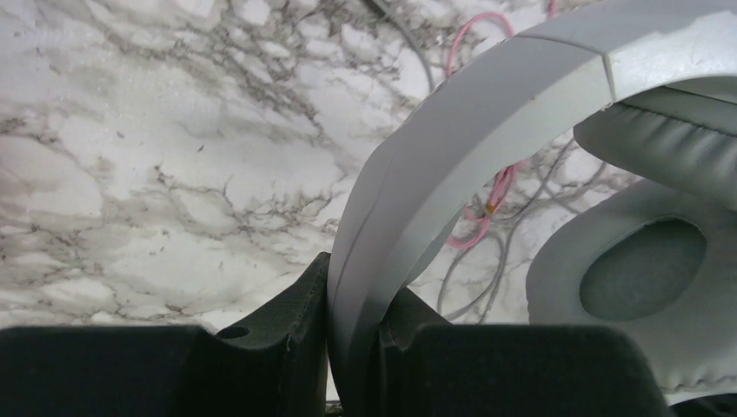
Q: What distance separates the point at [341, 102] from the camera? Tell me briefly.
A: 34.0 cm, roughly.
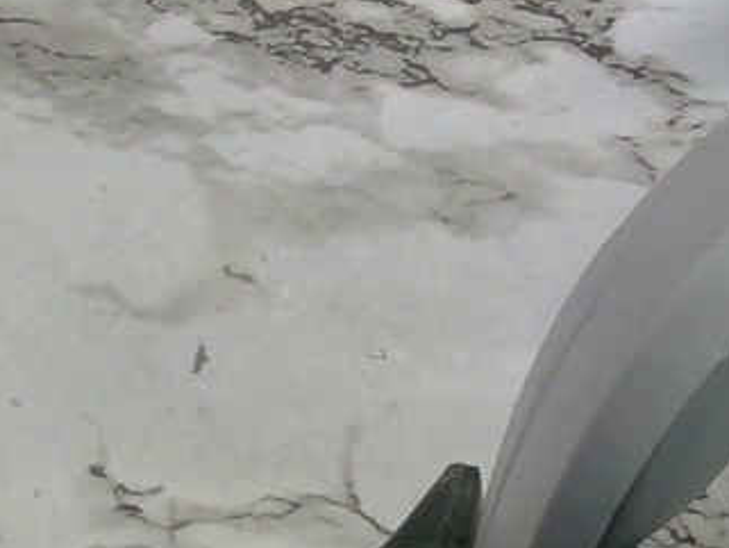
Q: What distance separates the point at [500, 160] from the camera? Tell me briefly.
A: 17.0 cm, roughly.
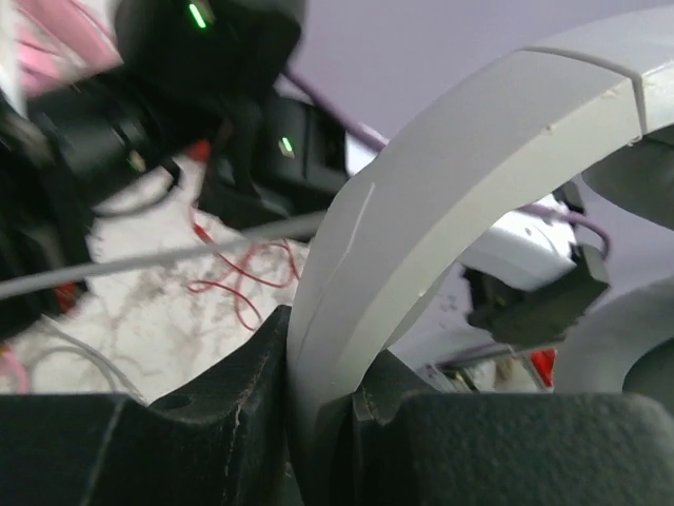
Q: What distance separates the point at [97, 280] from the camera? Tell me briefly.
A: 47.7 cm, roughly.
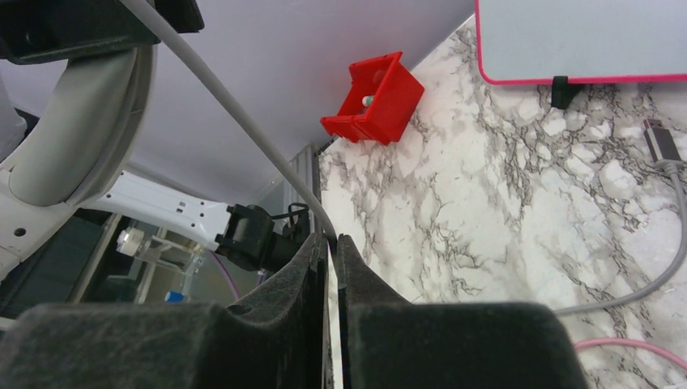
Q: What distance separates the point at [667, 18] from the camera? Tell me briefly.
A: 27.0 cm, roughly.
